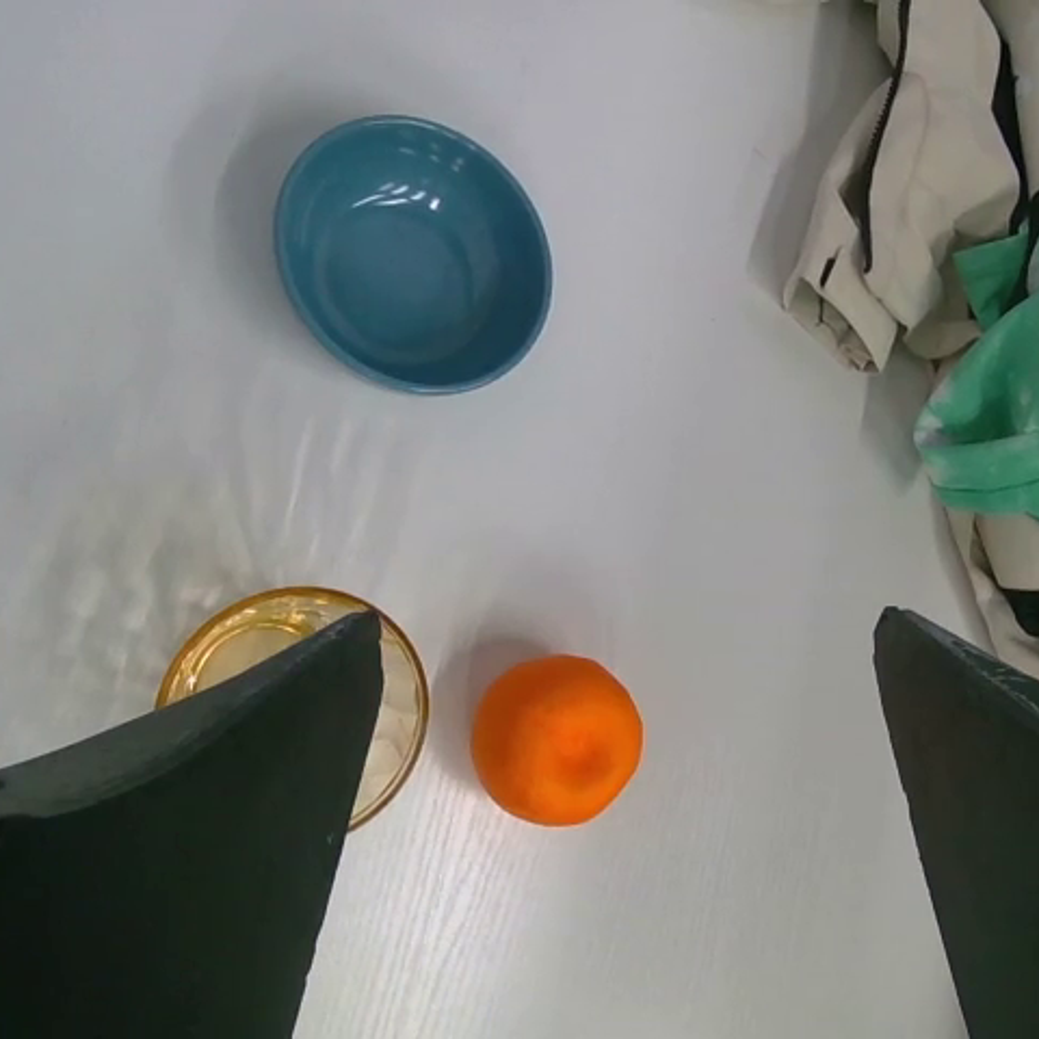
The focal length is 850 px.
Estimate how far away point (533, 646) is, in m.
0.408
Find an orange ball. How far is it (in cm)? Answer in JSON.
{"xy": [559, 730], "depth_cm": 35.4}
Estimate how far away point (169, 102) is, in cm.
34.1
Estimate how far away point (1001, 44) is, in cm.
52.9
